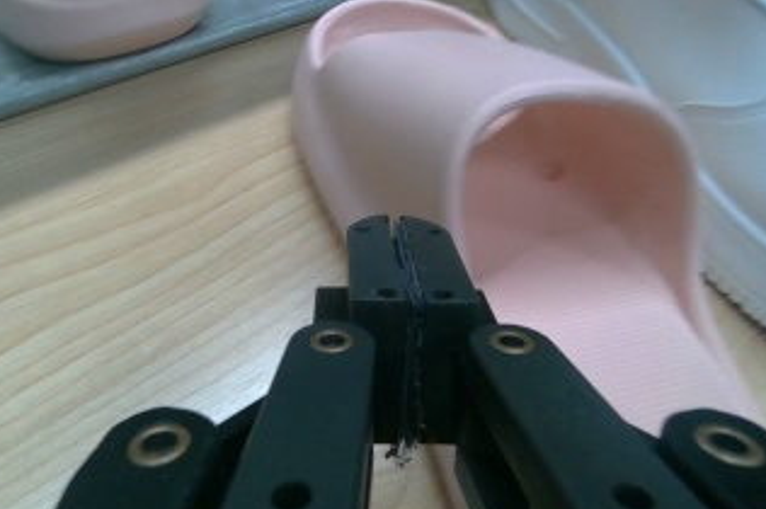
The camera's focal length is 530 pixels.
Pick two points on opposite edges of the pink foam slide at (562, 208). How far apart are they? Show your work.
Physical size ~ 16.4 cm
Opposite edges: (308, 40), (705, 302)
Size in pixels = sqrt((705 - 308)**2 + (302 - 40)**2) = 476 px
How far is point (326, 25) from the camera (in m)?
0.205
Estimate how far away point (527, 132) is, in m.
0.209
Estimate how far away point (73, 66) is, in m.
0.221
